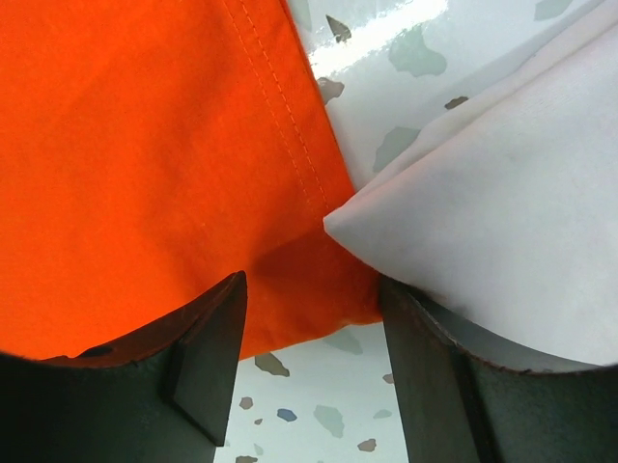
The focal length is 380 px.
> Which side would I find the orange cloth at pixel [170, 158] on relative to my fingers, left or right?
left
> Along the direction of approach, how far does the orange cloth lie ahead of the tips? [centimeters] Leave out the unit.
3.6
